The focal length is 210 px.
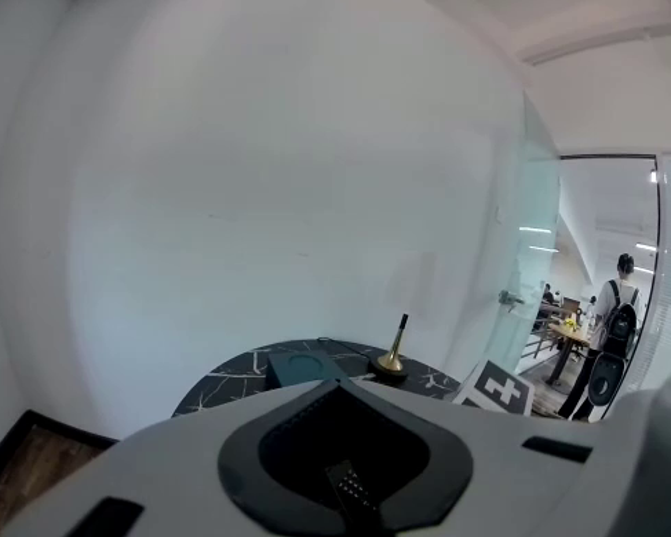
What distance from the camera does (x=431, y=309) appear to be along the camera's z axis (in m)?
0.905

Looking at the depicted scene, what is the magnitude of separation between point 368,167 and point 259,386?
0.728m

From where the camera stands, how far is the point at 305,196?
24.45 inches

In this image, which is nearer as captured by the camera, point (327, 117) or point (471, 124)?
point (327, 117)

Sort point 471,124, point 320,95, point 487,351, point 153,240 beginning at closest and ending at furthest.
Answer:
point 153,240
point 320,95
point 471,124
point 487,351

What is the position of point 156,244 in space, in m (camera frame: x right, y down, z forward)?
(-0.519, -0.074, 0.494)

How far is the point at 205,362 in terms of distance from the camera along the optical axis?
0.595 meters

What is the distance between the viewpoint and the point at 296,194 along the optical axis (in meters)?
0.612

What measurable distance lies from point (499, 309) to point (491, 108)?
1130 millimetres

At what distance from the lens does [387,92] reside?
2.099 feet

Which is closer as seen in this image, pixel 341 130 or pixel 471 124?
pixel 341 130

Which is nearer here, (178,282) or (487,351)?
(178,282)

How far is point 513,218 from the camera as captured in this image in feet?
3.392

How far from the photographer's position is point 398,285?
1.791ft

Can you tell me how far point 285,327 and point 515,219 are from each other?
1.434 m

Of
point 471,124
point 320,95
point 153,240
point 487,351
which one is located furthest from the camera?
point 487,351

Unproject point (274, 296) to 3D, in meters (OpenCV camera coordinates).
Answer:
(-0.193, 0.090, 0.645)

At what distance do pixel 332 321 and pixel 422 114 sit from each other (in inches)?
35.23

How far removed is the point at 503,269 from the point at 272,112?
1.397 m

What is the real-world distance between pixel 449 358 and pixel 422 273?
0.836 meters

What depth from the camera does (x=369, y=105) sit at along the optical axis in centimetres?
62.9

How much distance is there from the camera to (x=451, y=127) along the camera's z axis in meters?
0.764

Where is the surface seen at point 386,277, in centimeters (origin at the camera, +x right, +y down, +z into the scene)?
(19.4, 3.4, 77.8)
